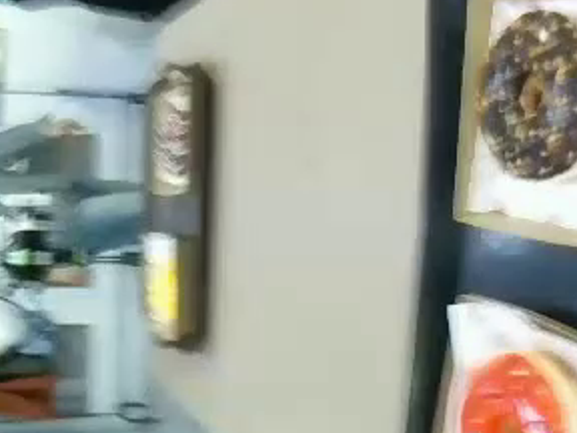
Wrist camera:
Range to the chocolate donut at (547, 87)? ~35.7 cm
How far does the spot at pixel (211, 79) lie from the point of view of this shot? ~93.5 cm
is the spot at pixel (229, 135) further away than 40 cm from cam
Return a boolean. True
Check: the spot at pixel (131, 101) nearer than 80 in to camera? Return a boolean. False
